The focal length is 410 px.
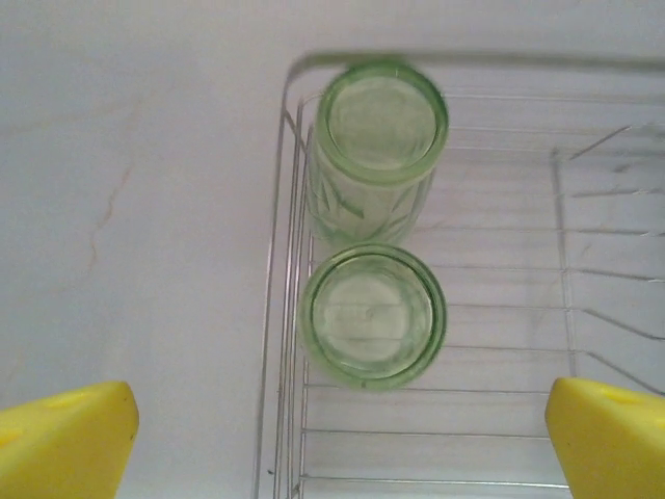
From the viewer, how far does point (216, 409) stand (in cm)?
30.8

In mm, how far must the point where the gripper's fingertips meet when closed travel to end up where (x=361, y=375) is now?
70

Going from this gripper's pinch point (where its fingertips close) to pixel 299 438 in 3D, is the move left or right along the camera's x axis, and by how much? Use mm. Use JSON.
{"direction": "left", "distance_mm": 26}

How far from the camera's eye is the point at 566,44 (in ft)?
1.248

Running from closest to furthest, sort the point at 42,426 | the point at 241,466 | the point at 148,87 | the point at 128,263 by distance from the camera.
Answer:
the point at 42,426, the point at 241,466, the point at 128,263, the point at 148,87

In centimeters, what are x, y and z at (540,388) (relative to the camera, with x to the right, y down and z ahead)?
(16.0, 10.7, 31.2)

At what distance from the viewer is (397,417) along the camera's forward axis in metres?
0.307

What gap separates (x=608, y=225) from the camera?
34.2 cm

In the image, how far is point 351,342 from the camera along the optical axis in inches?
6.55

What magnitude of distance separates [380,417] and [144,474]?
17.9cm

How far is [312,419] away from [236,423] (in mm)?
57

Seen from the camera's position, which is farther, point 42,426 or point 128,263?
point 128,263

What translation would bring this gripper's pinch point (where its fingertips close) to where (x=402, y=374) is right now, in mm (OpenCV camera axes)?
(26, 15, 67)

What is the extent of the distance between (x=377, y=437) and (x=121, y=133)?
33.1cm

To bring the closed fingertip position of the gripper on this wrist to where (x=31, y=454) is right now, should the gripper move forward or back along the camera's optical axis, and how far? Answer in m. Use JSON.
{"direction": "back", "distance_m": 0.029}

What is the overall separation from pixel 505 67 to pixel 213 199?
0.951 feet

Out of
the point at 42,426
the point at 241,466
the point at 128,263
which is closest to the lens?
the point at 42,426

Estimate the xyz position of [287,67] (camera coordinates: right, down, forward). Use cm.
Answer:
(-4.2, -16.6, 37.3)

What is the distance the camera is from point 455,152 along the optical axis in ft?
1.162

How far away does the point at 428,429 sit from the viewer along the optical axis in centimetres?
30.5

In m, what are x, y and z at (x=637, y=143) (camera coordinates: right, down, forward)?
(0.270, -0.093, 0.358)

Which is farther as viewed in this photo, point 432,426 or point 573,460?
point 432,426

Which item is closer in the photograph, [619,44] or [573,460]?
[573,460]

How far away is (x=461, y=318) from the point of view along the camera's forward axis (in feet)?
1.059

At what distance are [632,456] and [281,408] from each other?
0.270 metres

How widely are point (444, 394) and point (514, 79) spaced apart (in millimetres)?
285

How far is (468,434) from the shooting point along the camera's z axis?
0.305 meters
